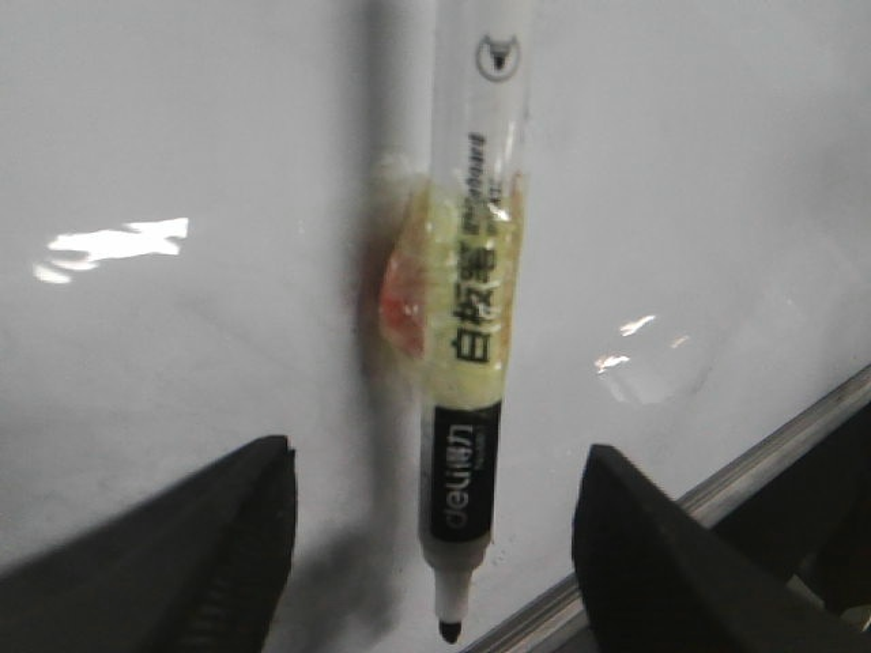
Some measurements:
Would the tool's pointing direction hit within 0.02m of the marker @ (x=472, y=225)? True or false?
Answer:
False
